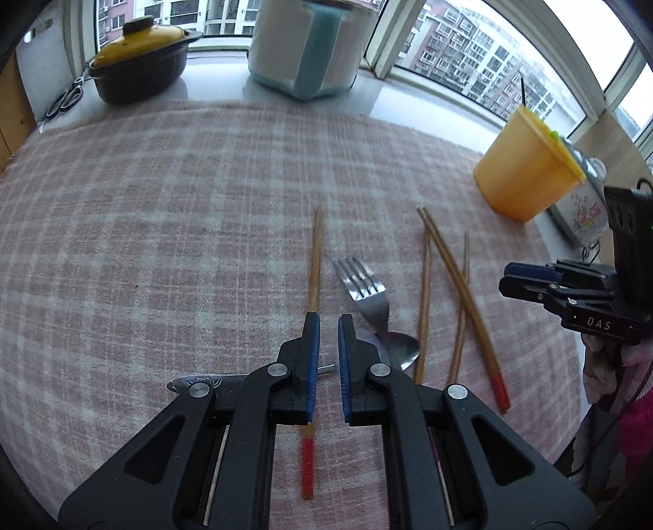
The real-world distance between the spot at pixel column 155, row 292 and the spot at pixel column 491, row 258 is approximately 32.9 centimeters.
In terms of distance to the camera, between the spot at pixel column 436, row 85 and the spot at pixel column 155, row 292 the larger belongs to the spot at pixel column 436, row 85.
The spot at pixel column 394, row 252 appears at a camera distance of 21.2 centimeters.
